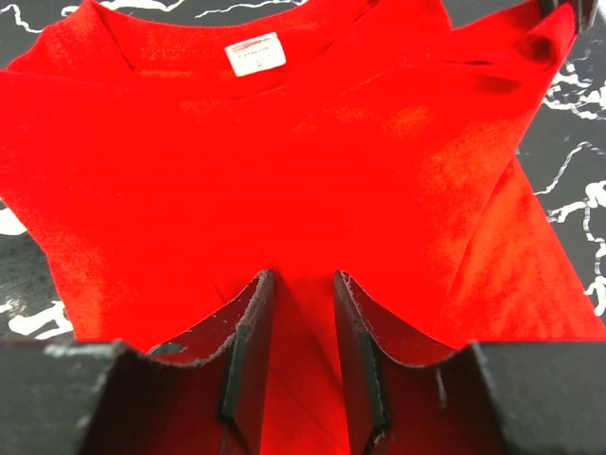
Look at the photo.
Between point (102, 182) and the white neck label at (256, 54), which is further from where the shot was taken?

white neck label at (256, 54)

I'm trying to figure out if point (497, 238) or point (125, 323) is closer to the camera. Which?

point (125, 323)

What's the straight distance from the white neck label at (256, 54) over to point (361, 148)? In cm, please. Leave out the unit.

7.2

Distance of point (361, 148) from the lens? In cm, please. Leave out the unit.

18.0

